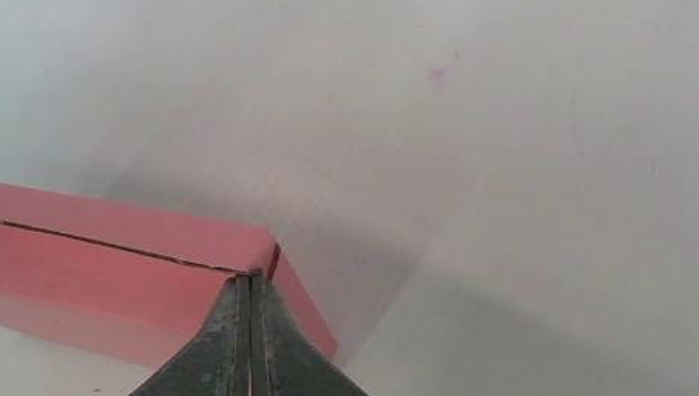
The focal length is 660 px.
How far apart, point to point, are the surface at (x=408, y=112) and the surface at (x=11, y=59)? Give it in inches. 8.3 in
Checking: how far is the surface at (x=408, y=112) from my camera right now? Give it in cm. 26.9 cm
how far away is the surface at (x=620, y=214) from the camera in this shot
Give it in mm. 235 mm
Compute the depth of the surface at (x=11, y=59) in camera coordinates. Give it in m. 0.326 m
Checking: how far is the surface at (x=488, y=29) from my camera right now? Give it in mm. 283 mm
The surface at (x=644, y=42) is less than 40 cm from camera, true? Yes
